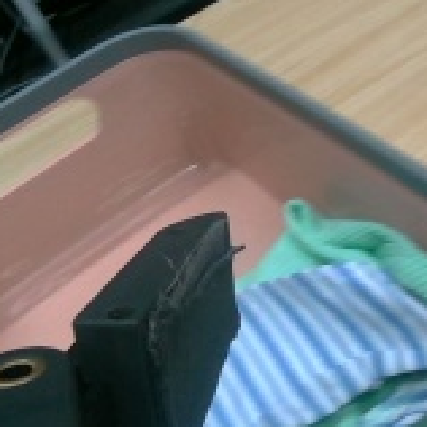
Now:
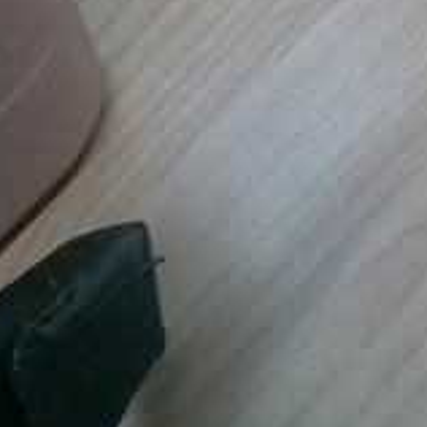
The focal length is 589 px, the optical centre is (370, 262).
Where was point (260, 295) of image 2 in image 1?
out of view
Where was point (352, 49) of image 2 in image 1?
out of view
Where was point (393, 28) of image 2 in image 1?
out of view
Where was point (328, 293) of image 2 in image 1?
out of view
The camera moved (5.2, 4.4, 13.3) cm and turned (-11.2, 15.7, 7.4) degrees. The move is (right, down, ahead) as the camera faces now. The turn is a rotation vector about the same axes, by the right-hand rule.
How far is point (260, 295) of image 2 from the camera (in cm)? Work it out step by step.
Same point in image 1: out of view, so can't triangulate
Estimated depth ≈ 10.2 cm
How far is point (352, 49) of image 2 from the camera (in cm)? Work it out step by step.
Same point in image 1: out of view, so can't triangulate
Estimated depth ≈ 12.5 cm
